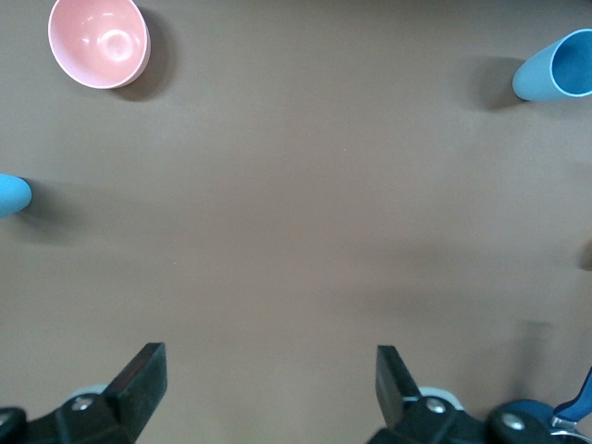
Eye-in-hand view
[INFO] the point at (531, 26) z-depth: 52.2 centimetres
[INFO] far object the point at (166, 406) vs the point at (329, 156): the point at (166, 406)
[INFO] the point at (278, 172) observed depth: 56.9 centimetres
